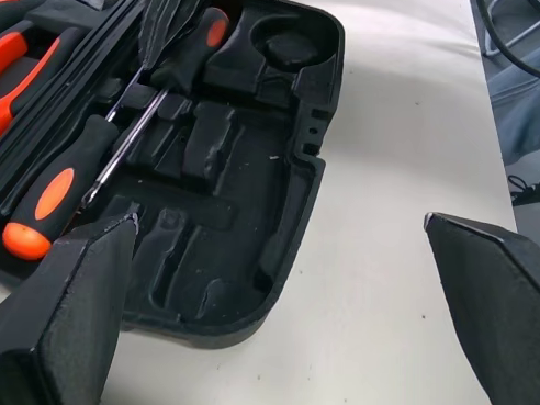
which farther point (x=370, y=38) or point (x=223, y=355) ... point (x=370, y=38)
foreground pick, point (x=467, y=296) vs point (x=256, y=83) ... point (x=467, y=296)
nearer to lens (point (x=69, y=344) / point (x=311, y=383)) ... point (x=69, y=344)
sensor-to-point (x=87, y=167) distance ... 8 inches
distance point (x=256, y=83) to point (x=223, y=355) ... 6 inches
